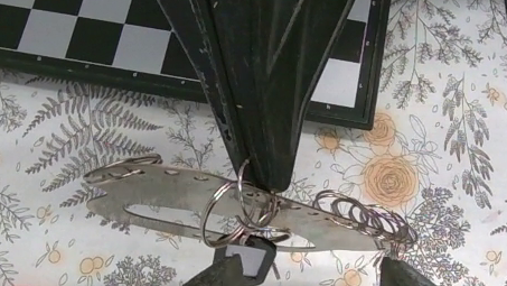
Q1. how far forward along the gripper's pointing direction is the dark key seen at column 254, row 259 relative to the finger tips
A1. 0.8 centimeters

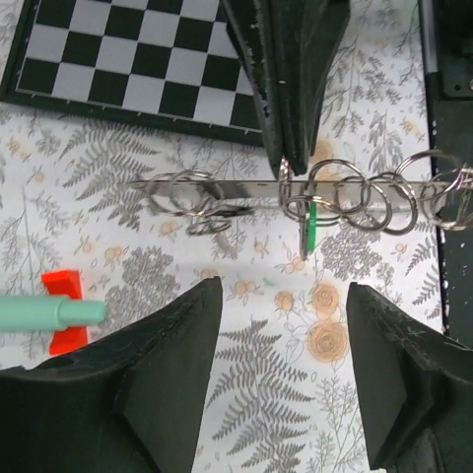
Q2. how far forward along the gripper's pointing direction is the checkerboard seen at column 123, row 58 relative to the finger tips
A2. 32.9 centimeters

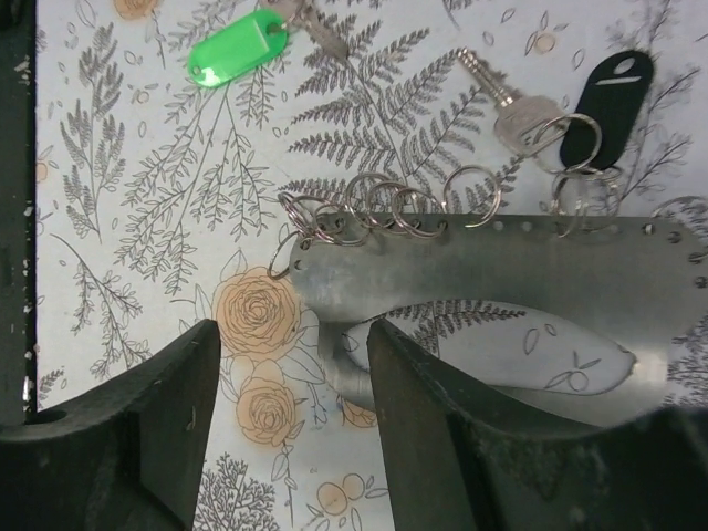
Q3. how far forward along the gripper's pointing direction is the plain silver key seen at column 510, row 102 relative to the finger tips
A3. 9.2 centimeters

